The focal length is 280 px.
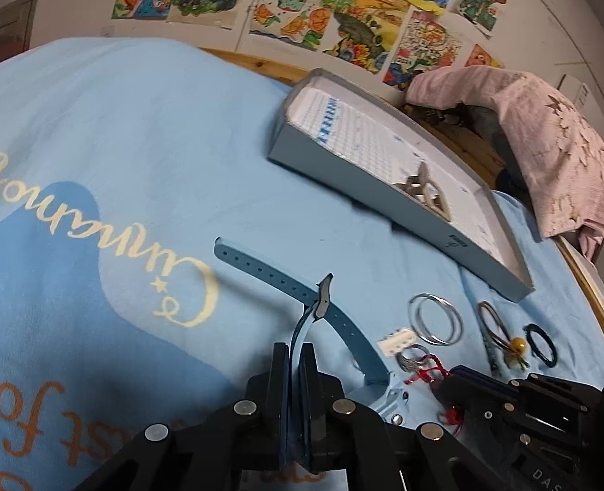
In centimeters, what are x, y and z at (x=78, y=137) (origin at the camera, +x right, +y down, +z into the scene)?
(-13.3, -7.1, 12.4)

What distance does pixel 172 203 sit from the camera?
0.494 ft

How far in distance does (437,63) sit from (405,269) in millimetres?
1148

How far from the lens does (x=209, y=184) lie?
17.5 centimetres

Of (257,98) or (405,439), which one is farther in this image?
(257,98)

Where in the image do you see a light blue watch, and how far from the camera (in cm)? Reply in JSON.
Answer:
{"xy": [334, 323], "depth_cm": 11.8}

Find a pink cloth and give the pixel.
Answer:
[551, 142]

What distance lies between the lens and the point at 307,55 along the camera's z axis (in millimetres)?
887

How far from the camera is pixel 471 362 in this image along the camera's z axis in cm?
17.4

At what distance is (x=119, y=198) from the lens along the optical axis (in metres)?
0.130

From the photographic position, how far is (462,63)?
89.3cm

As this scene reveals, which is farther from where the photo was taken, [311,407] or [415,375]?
[415,375]

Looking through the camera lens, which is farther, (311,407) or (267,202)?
(267,202)

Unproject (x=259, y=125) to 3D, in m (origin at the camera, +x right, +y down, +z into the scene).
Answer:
(-0.037, -0.108, 0.238)

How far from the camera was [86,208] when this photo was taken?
115 mm

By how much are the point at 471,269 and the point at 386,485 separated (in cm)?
26.9

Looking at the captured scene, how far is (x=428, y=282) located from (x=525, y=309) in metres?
0.189

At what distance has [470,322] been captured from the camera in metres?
0.208

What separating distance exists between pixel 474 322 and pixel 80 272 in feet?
0.914
